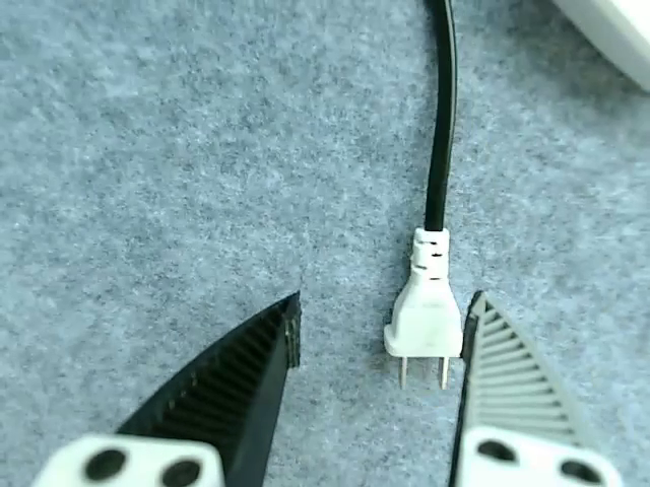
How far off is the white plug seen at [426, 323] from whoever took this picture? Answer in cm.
The camera is 13 centimeters from the white plug seen at [426, 323].
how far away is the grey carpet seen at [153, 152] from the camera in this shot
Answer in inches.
Close to 5 inches.
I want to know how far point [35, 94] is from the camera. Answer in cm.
Maybe 13 centimeters.
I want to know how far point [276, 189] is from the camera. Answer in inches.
About 5 inches from the camera.
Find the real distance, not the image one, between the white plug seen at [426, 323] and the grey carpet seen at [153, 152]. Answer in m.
roughly 0.09 meters
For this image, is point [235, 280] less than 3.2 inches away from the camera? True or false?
false
